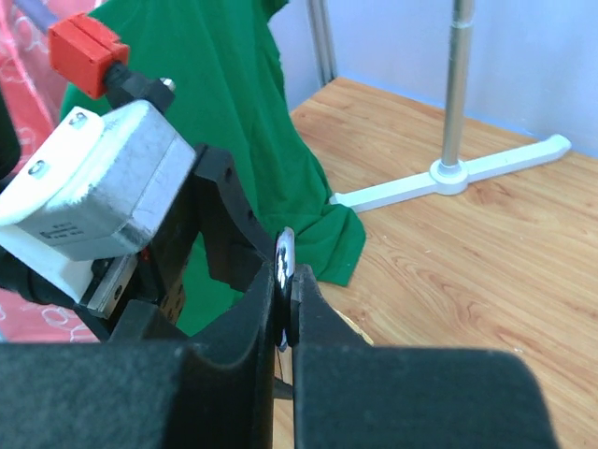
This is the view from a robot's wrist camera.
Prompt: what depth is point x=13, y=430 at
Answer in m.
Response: 0.030

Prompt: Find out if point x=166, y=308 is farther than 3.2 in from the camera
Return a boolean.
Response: True

